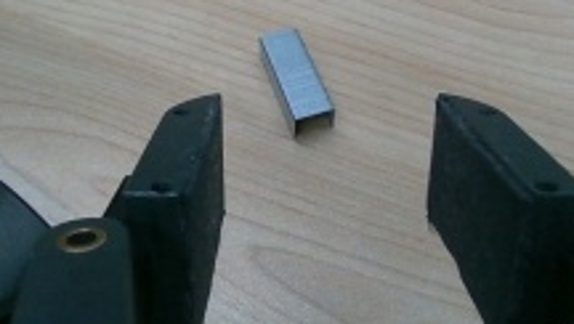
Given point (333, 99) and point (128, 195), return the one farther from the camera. point (333, 99)
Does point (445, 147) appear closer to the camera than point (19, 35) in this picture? yes
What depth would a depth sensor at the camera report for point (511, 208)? ~7.5 centimeters
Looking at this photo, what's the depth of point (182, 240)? ~7.3 centimeters
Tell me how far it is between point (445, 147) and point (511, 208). ~2.4 centimeters
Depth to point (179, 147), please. ~8.4 centimeters
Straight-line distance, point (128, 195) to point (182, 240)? ~0.9 centimeters
